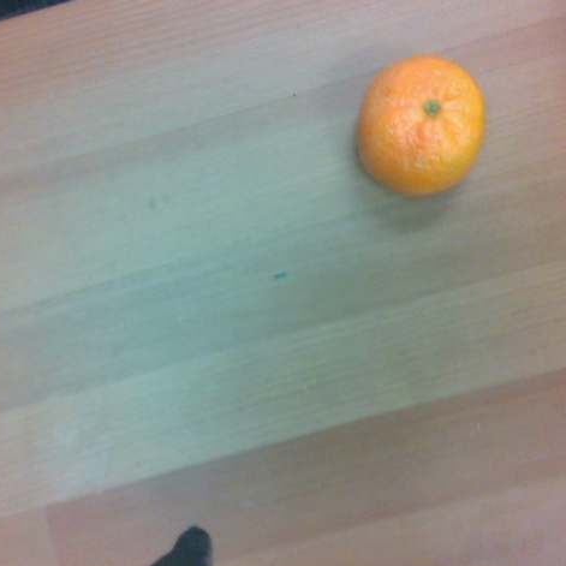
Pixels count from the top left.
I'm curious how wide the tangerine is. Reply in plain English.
A grasp on the tangerine requires a jaw opening of about 2.0 inches.
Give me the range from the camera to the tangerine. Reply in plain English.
From the look of it, the tangerine is 11.3 inches from the camera.
